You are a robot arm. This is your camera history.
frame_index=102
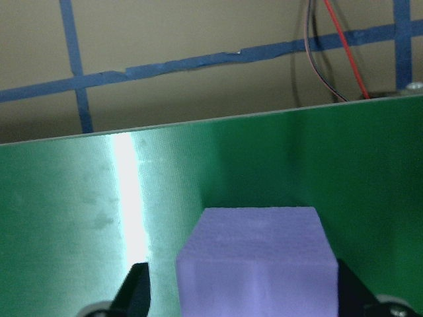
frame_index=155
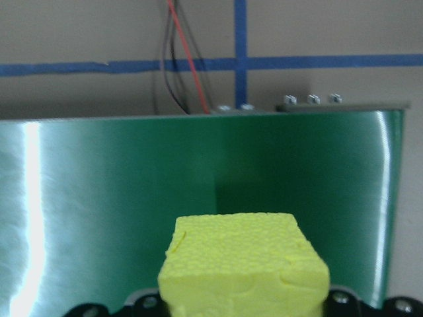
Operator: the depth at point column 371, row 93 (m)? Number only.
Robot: 0.254
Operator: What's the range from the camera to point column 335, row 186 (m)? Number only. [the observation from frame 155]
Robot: 0.193
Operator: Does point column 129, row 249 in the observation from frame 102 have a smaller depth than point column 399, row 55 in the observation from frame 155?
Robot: yes
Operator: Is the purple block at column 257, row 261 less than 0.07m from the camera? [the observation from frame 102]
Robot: no
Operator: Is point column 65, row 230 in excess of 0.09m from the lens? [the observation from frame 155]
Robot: yes
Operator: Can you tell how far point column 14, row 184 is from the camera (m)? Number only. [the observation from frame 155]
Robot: 0.187
